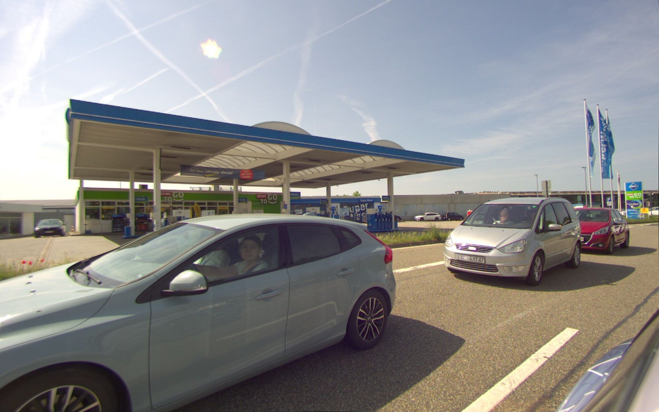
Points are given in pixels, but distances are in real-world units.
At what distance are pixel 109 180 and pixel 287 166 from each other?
1872cm

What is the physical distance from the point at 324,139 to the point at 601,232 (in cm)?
1289

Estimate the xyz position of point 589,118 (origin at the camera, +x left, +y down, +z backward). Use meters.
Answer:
(-21.86, -6.61, -28.14)

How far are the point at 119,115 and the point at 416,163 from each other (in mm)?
19838

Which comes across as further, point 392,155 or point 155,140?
point 392,155

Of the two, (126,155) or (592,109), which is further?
(592,109)

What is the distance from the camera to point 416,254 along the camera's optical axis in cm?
1056

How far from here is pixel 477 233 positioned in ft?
22.7

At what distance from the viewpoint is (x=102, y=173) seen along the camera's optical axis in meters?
26.5

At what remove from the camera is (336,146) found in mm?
19758

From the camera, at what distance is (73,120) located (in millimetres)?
12608

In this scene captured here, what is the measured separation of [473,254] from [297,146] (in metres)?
13.0

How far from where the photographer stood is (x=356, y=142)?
20.6 meters

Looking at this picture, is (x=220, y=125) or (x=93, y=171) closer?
(x=220, y=125)

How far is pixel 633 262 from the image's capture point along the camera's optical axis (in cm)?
904

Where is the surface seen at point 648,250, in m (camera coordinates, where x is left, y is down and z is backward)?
(-11.06, 1.58, -11.65)

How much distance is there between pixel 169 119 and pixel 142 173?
50.3 feet

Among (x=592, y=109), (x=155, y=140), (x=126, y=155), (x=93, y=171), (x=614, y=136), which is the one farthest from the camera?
(x=614, y=136)

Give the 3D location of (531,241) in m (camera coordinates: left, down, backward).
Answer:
(-4.18, 0.77, -6.90)

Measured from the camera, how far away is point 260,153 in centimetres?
2193

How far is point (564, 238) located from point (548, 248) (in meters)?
1.06

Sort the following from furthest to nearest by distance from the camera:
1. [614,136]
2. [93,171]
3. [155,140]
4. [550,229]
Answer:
[614,136]
[93,171]
[155,140]
[550,229]

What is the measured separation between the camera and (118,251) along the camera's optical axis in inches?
131
